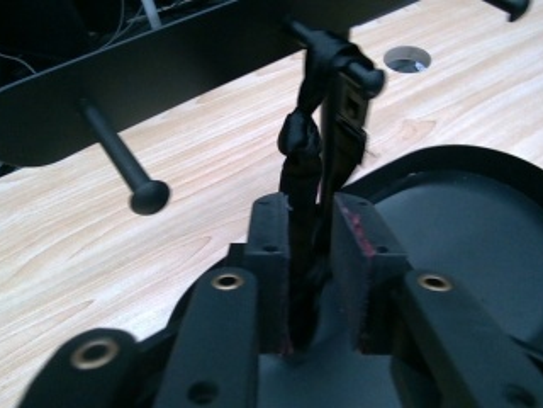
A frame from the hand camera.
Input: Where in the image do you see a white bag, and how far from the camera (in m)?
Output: Not in view.
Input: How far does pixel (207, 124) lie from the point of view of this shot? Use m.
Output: 0.369
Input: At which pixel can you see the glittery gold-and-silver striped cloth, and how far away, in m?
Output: Glittery gold-and-silver striped cloth not found.
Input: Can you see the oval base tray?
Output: Yep.
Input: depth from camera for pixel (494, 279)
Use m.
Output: 0.248
